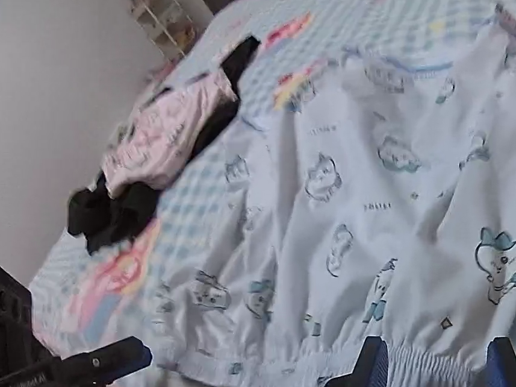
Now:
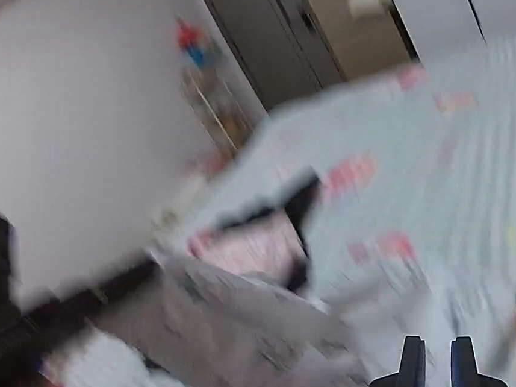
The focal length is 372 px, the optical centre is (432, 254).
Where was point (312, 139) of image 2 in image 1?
[256, 18]
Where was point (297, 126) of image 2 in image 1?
[243, 13]
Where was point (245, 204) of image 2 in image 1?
[186, 80]
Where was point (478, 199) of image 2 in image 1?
[408, 13]
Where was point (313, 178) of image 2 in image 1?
[253, 41]
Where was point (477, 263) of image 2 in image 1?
[399, 54]
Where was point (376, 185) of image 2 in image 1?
[310, 29]
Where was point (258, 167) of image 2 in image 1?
[203, 54]
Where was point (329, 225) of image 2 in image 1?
[263, 69]
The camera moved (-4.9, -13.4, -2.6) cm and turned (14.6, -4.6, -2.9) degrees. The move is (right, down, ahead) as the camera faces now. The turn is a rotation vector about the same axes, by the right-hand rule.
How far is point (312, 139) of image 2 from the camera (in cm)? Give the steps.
In image 1: (256, 18)
Lens distortion: too large to triangulate
Estimated depth ≈ 107.7 cm
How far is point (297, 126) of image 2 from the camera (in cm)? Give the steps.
In image 1: (243, 13)
Lens distortion: too large to triangulate
Estimated depth ≈ 125.5 cm
